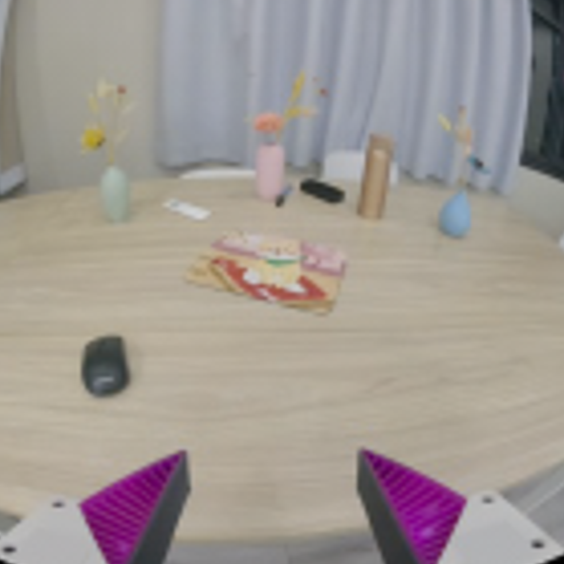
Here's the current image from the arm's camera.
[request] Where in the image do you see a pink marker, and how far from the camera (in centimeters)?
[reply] can't see any pink marker
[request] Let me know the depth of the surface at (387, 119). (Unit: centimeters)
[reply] 139.8cm
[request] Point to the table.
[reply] (310, 399)
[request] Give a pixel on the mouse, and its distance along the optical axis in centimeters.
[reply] (107, 367), 37.6cm
